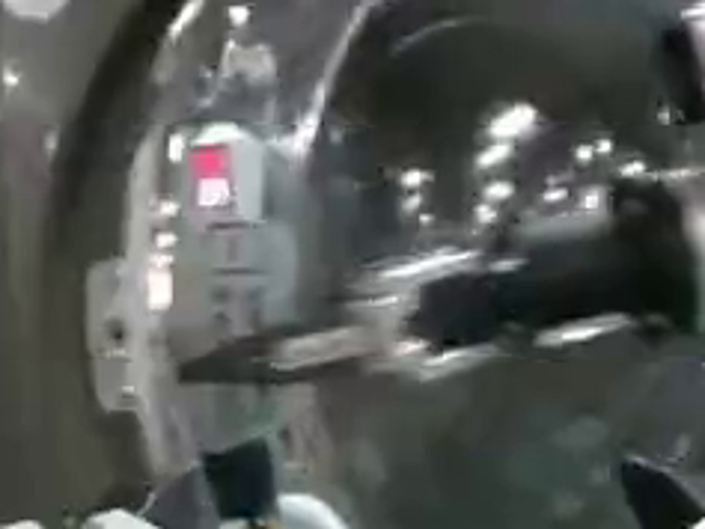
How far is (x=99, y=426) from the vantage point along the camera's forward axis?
0.522 m

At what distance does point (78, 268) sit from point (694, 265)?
32.3cm

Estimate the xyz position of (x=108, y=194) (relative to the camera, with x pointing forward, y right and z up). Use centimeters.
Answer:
(53.5, -13.2, 3.8)

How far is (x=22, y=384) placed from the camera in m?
0.518

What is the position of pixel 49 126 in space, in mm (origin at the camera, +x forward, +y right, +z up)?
(528, -163, 74)

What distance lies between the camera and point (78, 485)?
0.518m

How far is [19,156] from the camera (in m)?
0.524

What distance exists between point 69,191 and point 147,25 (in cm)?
10.2

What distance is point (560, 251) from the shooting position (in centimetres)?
36.4

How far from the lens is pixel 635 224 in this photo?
363mm

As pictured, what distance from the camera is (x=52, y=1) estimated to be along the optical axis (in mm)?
532

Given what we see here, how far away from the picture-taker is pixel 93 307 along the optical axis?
0.528m

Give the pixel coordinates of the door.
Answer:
(465, 203)
